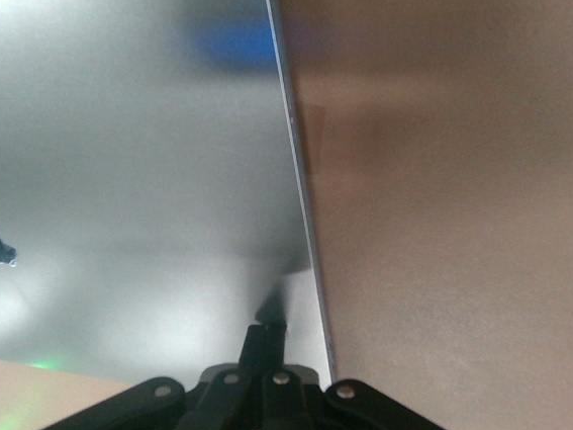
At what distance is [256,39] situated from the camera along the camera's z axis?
0.100 metres

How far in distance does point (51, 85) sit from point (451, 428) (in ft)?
0.707

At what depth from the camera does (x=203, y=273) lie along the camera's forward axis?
0.155 metres

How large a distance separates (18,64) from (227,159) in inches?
2.86

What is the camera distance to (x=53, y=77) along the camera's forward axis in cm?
12.2

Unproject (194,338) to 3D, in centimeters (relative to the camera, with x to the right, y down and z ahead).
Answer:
(-4.3, 5.7, 18.4)

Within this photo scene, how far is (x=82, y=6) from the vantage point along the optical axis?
10.6 centimetres

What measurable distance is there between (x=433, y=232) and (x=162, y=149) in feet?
0.299

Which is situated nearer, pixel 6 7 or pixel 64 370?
pixel 6 7

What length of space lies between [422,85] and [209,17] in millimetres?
58

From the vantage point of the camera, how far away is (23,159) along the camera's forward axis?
0.146 meters

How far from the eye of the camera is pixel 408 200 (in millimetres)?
121

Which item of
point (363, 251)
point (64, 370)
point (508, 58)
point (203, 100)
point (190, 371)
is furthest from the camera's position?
point (64, 370)

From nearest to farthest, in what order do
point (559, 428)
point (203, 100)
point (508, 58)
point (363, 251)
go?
point (508, 58) < point (203, 100) < point (363, 251) < point (559, 428)

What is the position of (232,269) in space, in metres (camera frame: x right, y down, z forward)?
(-0.020, 0.021, 0.150)

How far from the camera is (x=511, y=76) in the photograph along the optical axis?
94mm

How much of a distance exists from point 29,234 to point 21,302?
0.189 feet

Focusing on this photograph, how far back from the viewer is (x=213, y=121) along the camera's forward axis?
11.6 cm

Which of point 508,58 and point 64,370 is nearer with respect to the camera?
point 508,58

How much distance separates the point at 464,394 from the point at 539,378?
0.099 ft

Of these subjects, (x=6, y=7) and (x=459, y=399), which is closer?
(x=6, y=7)

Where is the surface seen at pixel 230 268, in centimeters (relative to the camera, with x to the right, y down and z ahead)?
(-2.1, 2.0, 15.0)

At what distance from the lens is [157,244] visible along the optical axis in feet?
0.500
